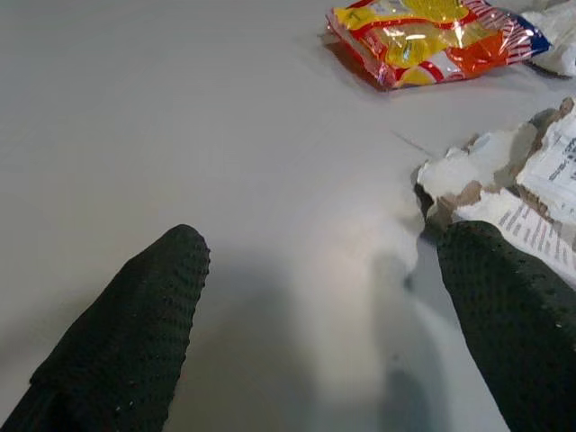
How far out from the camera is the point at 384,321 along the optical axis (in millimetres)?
118

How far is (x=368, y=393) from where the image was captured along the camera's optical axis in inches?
4.07

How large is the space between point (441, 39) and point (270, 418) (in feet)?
0.787

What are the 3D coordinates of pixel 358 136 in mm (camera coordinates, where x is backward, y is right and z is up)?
(-185, 34, 41)

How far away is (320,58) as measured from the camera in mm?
245

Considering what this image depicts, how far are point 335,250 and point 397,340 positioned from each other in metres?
0.038

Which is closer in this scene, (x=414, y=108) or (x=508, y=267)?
(x=508, y=267)

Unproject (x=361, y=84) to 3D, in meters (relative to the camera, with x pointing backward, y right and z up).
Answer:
(-0.224, 0.043, 0.082)

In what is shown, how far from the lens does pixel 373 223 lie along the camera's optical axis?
0.145 metres

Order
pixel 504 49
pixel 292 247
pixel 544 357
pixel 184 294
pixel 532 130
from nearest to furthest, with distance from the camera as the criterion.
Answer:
pixel 544 357 < pixel 184 294 < pixel 292 247 < pixel 532 130 < pixel 504 49

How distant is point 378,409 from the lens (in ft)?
0.331

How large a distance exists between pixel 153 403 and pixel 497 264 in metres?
0.072

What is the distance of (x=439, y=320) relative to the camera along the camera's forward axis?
0.120 metres

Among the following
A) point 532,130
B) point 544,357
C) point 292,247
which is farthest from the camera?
point 532,130

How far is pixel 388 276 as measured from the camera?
129 mm

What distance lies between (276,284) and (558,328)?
0.082m

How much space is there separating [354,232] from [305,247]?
0.067ft

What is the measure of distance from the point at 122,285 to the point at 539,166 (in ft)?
0.552

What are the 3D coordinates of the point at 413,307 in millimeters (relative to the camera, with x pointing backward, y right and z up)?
(-122, 41, -30)

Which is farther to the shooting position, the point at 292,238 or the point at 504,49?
the point at 504,49

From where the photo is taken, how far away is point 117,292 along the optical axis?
6.6 cm

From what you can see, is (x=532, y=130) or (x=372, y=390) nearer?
(x=372, y=390)

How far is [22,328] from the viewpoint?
0.113 metres
